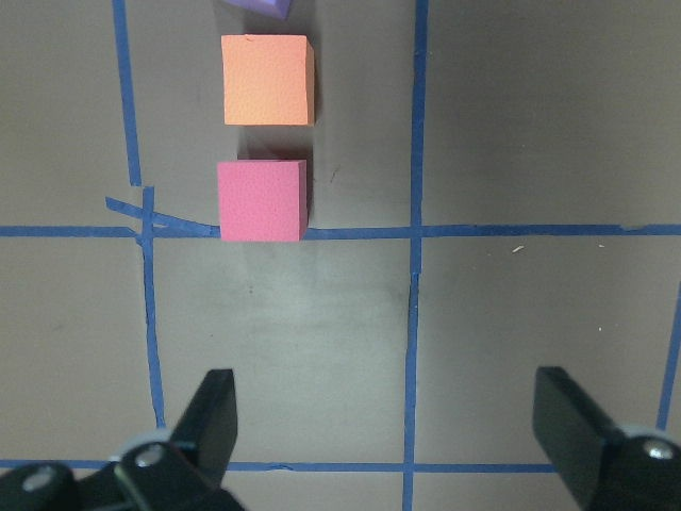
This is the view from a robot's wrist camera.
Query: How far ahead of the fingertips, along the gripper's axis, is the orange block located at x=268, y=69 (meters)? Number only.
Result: 0.214
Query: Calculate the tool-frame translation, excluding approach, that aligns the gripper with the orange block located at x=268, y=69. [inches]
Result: left 2.8, up 4.9
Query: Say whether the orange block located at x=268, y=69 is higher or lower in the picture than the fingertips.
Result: higher
